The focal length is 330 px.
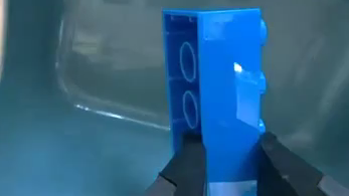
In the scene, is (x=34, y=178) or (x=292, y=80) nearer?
(x=34, y=178)

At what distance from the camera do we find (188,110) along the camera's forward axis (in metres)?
0.100

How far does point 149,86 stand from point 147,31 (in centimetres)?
3.7

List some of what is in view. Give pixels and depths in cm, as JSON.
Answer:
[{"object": "blue block", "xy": [212, 100], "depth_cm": 9.1}]

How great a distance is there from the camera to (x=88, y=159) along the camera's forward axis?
0.624ft

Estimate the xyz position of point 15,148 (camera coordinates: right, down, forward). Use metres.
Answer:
(-0.078, 0.025, 0.165)

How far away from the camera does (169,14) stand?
0.338ft

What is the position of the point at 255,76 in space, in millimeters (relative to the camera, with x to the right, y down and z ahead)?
(23, -6, 92)

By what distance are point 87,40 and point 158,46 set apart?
0.042m

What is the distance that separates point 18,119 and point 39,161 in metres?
0.024

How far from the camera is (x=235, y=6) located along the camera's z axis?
19.0cm

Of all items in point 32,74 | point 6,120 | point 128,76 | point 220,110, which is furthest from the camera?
point 128,76

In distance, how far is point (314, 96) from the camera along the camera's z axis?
0.219 metres

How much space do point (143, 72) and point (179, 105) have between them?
106 mm

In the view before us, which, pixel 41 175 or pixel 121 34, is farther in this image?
pixel 121 34

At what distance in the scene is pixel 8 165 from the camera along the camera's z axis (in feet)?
0.516

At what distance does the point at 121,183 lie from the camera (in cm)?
18.8

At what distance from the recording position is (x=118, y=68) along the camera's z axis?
208 mm
